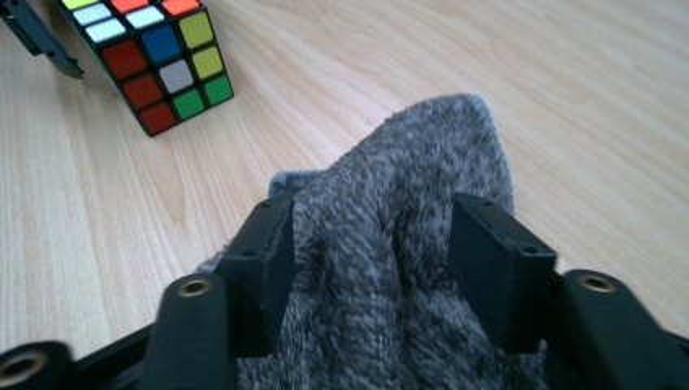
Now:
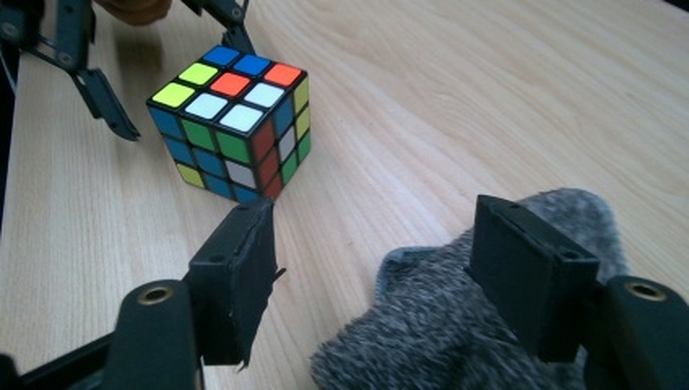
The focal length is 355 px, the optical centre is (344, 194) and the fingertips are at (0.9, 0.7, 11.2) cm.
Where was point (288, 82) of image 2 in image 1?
[177, 11]
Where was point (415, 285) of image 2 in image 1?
[296, 199]
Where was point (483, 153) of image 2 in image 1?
[393, 83]
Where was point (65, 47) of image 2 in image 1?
out of view
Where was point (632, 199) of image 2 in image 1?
[540, 111]
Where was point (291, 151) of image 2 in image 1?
[188, 87]
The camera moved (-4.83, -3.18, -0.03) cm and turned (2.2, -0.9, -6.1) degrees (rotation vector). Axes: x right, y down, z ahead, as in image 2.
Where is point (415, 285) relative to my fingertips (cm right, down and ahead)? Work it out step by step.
Same point in image 1: (296, 199)
Lens distortion: small
With the camera's turn undone = (296, 199) rotated by (-2.2, 0.9, 6.1) degrees = (301, 208)
Disparity in x = 301 - 415 = -114 px
Pixels from centre = 301 - 344 = -43 px
Depth = (focal length · move right - pixels from centre · move ahead) / disparity = (355 · (-4.83) - (-43) · (-0.03)) / (-114) = (-1714.65 - 1.29) / (-114) = -1715.94 / (-114) = 15.1 cm
Right of the camera = (x - centre x) · depth / focal length = (415 - 344) · 15.1 / 355 = 3.0 cm
Down from the camera = (y - centre y) · depth / focal length = (285 - 194) · 15.1 / 355 = 3.9 cm
From the fingertips = (right, down, depth) - fingertips = (3.0, 3.9, 15.1) - (0.9, 0.7, 11.2) = (2.1, 3.2, 3.9) cm
Would closing now pinch that exact spot? no
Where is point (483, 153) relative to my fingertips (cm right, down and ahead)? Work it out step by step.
Same point in image 1: (393, 83)
Lens distortion: small
With the camera's turn undone = (393, 83) rotated by (-2.2, 0.9, 6.1) degrees = (409, 104)
Disparity in x = 409 - 483 = -74 px
Pixels from centre = 409 - 344 = 65 px
Depth = (focal length · move right - pixels from centre · move ahead) / disparity = (355 · (-4.83) - 65 · (-0.03)) / (-74) = (-1714.65 - (-1.95)) / (-74) = -1712.7 / (-74) = 23.1 cm
Right of the camera = (x - centre x) · depth / focal length = (483 - 344) · 23.1 / 355 = 9.0 cm
Down from the camera = (y - centre y) · depth / focal length = (153 - 194) · 23.1 / 355 = -2.7 cm
From the fingertips = (right, down, depth) - fingertips = (9.0, -2.7, 23.1) - (0.9, 0.7, 11.2) = (8.1, -3.4, 11.9) cm
Would closing now pinch that exact spot? no
